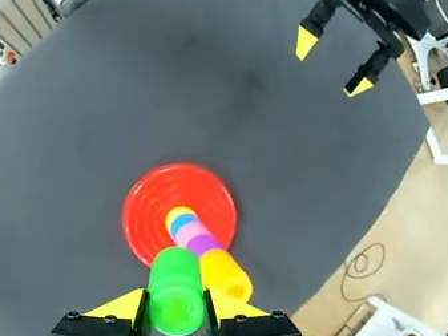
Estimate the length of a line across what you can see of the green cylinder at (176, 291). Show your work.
Real size ~ 2.0 cm
Edge pixels: (149, 293), (202, 290)
Apparent size = sqrt((202 - 149)**2 + (293 - 290)**2) = 53 px
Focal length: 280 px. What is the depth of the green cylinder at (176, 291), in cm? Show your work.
Distance = focal length * real size / apparent size = 280 * 2.0 / 53 = 10.6 cm
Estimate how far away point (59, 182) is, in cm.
41.7
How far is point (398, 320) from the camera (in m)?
1.193
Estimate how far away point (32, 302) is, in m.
0.426
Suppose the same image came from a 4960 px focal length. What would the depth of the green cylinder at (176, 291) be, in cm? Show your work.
Distance = focal length * real size / apparent size = 4960 * 2.0 / 53 = 187.2 cm
